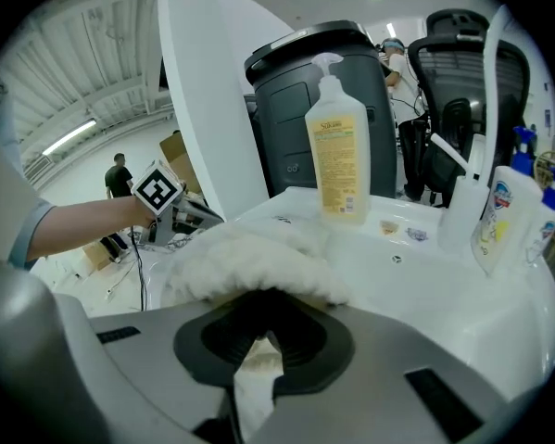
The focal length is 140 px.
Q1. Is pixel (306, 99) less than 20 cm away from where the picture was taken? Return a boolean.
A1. false

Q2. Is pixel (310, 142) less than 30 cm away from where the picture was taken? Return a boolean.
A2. true

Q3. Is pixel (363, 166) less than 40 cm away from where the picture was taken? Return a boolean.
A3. true

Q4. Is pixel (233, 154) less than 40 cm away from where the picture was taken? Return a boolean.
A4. false

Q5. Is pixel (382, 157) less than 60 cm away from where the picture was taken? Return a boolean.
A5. true

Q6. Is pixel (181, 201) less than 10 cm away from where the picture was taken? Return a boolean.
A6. false

